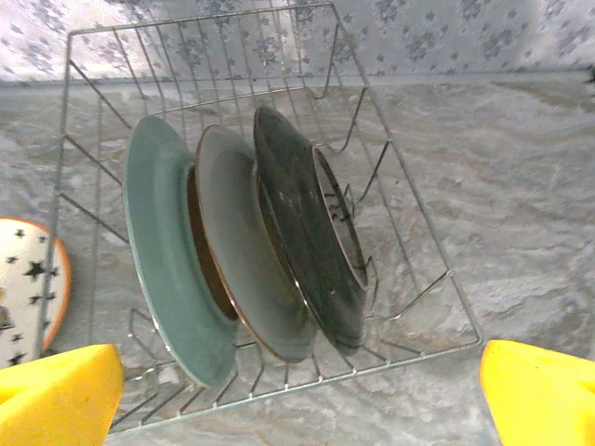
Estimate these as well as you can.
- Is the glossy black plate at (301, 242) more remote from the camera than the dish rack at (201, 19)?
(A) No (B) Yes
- (A) No
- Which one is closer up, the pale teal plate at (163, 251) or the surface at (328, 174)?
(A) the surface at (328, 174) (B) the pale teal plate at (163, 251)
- (B) the pale teal plate at (163, 251)
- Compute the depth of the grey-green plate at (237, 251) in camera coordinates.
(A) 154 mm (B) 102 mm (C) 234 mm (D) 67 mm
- (C) 234 mm
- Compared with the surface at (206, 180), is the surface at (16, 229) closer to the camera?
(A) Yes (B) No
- (B) No
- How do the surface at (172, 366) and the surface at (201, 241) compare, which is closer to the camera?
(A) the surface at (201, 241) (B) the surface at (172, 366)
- (A) the surface at (201, 241)
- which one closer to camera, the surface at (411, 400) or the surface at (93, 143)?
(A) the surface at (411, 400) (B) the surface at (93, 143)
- (A) the surface at (411, 400)
